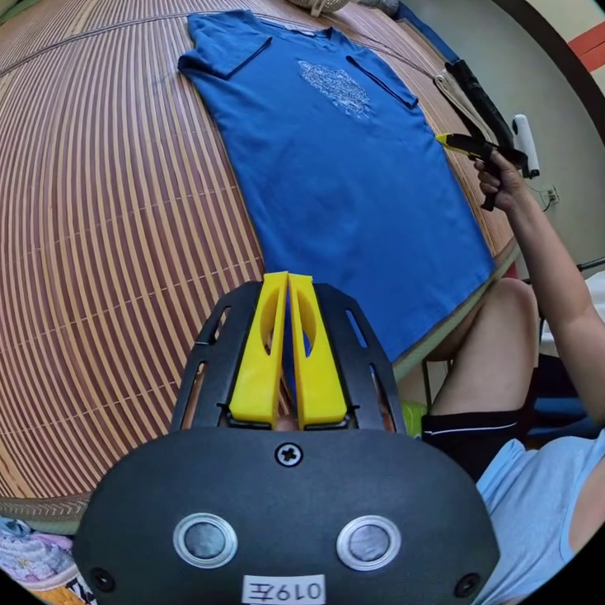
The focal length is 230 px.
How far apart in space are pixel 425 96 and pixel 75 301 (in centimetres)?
135.5

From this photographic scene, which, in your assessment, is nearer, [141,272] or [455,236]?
[141,272]

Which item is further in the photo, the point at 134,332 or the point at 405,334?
the point at 405,334

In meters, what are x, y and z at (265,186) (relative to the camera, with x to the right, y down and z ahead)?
(-0.056, -0.182, 0.331)

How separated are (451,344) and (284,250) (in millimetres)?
939

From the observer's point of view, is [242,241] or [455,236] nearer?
[242,241]

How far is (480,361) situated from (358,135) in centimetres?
89.4

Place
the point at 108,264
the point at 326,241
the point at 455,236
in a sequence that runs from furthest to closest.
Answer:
the point at 455,236, the point at 326,241, the point at 108,264

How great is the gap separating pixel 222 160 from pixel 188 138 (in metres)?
0.073

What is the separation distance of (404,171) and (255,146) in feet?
1.322

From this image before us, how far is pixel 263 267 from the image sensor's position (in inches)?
13.09

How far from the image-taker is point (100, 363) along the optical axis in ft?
0.732

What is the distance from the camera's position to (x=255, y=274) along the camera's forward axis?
0.325 meters

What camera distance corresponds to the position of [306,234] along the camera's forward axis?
1.199 feet

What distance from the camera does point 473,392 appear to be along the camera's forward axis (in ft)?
2.435

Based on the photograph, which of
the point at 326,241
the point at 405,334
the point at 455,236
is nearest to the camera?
the point at 326,241

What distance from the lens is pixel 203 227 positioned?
0.290 metres

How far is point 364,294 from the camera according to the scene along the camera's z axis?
41.8cm

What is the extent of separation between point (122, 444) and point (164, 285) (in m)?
0.237

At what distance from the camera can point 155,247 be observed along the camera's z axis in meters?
0.260

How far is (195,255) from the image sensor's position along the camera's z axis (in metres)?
0.285

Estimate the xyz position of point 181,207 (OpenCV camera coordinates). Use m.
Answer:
(-0.168, -0.131, 0.276)

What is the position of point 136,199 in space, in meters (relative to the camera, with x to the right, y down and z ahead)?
(-0.230, -0.139, 0.247)
